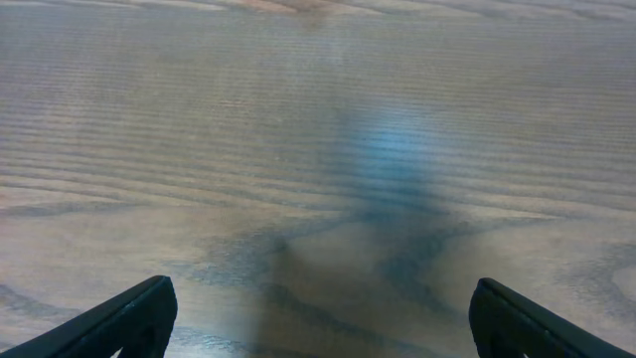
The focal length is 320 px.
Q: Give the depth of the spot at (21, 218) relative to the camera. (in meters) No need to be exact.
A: roughly 0.20 m
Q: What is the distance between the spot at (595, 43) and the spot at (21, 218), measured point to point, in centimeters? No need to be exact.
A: roughly 43 cm
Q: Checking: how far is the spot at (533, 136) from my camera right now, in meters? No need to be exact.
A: roughly 0.22 m
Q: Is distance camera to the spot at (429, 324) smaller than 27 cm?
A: yep
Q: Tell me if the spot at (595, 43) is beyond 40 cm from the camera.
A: nope
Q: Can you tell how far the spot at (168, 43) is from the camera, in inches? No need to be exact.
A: roughly 10 in
